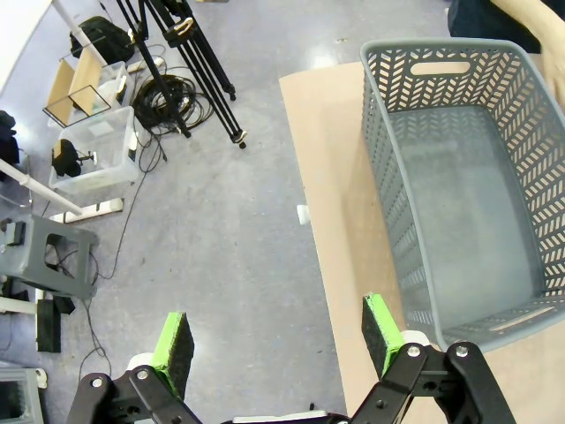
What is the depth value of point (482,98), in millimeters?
368
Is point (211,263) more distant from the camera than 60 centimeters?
yes
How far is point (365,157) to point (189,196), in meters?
1.141
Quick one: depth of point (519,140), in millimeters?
326
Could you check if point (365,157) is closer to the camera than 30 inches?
yes
